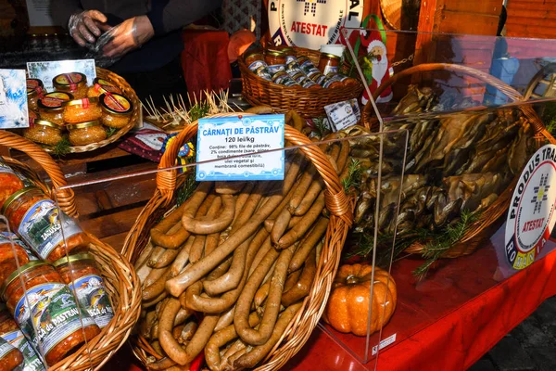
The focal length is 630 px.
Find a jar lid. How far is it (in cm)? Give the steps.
Position in the image: (73, 259)
Edge pixels: (52, 263), (92, 255)
Span in pixels = √((92 - 52)² + (263 - 255)²) = 41 px
Actual span ≈ 5.8 cm
Distance = focal length · actual span / span in pixels = 630 · 5.8 / 41 = 89.1 cm
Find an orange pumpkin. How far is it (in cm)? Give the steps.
Position in the image: (359, 300)
Edge pixels: (331, 325), (389, 275)
Span in pixels = √((389 - 331)² + (325 - 275)²) = 77 px
Actual span ≈ 13.5 cm
Distance = focal length · actual span / span in pixels = 630 · 13.5 / 77 = 110.5 cm
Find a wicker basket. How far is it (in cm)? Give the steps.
Position in the image: (323, 265)
Edge pixels: (157, 187), (333, 278)
Span in pixels = √((333 - 157)² + (278 - 187)²) = 198 px
Actual span ≈ 32.6 cm
Distance = focal length · actual span / span in pixels = 630 · 32.6 / 198 = 103.7 cm
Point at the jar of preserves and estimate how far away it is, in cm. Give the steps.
Position in the image: (86, 286)
Edge pixels: (69, 256), (107, 325)
Span in pixels = √((107 - 69)² + (325 - 256)²) = 79 px
Actual span ≈ 11.0 cm
Distance = focal length · actual span / span in pixels = 630 · 11.0 / 79 = 87.7 cm
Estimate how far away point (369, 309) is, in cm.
105.0
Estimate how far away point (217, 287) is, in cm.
98.3
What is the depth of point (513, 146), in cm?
122.6
